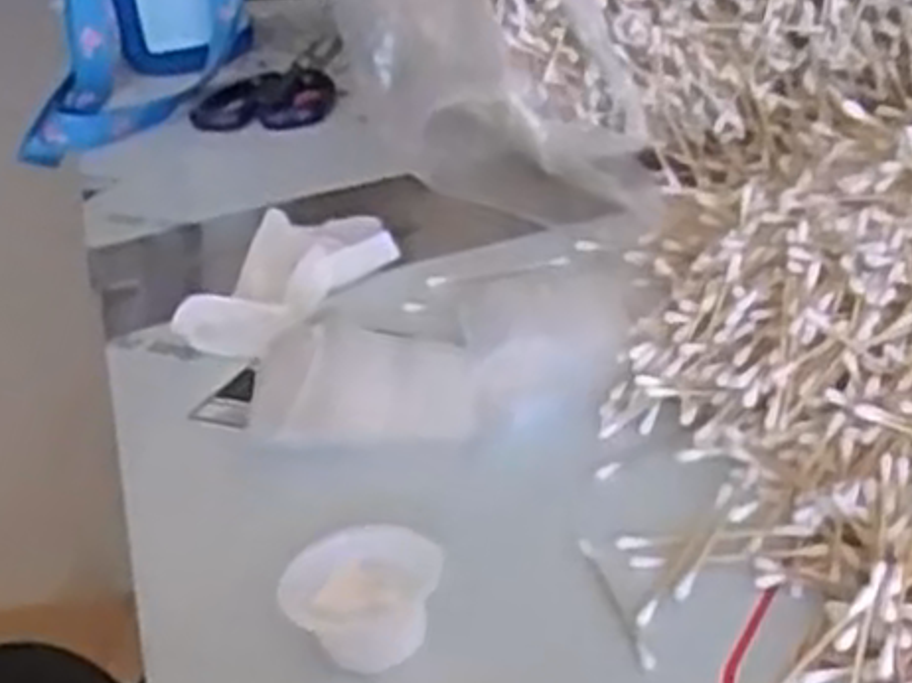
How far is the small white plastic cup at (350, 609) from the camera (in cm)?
50.5
